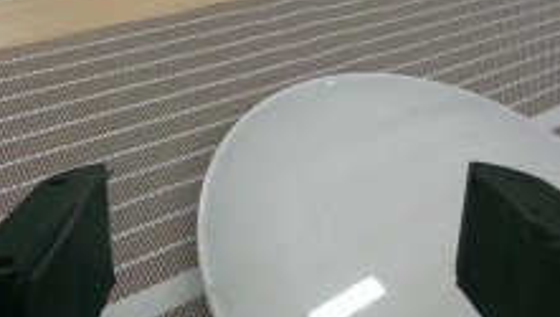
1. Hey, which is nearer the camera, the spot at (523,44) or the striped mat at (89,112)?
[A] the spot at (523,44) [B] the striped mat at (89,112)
[B]
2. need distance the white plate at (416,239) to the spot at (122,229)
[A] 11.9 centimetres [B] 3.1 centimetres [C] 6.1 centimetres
[A]
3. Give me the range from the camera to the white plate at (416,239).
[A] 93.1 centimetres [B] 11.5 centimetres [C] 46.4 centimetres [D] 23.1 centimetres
[D]
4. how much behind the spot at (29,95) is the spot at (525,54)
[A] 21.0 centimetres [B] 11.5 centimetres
[B]
